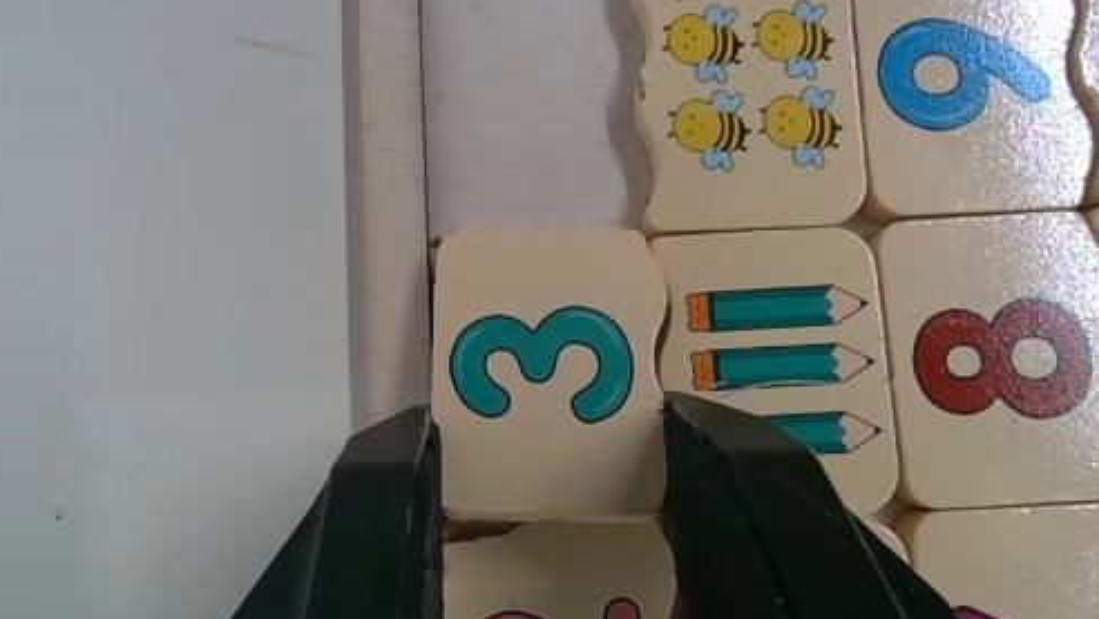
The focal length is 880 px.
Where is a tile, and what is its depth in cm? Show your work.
Position in the image: (1010, 403)
Opposite edges: (992, 218), (1022, 504)
Size in the image = √((1022 - 992)² + (504 - 218)²) = 288 px
True size ≈ 3.5 cm
Depth = focal length · true size / size in the image = 880 · 3.5 / 288 = 10.7 cm
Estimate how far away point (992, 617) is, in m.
0.103
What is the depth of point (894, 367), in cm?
10.8
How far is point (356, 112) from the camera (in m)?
0.118
